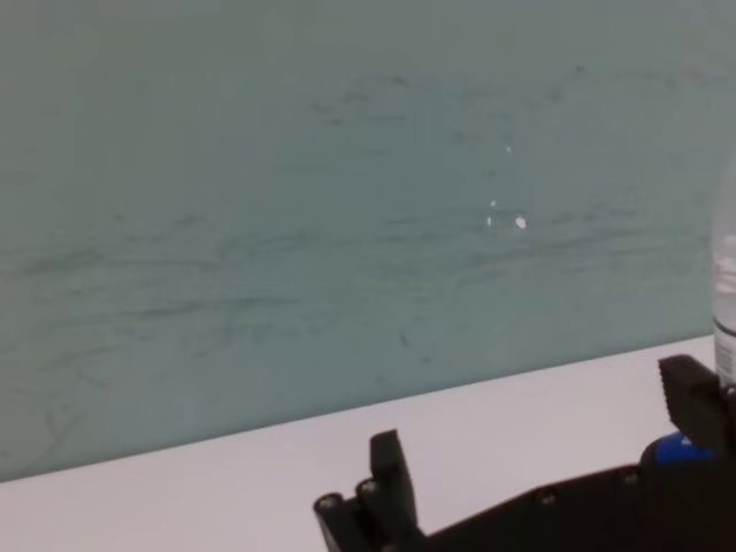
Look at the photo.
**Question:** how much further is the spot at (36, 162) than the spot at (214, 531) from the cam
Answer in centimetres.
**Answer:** approx. 6.1 centimetres

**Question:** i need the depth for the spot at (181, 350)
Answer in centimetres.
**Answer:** approx. 49.8 centimetres

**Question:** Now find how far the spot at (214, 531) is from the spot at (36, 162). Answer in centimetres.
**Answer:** approx. 26.0 centimetres

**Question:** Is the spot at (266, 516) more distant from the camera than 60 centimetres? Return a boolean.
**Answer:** false

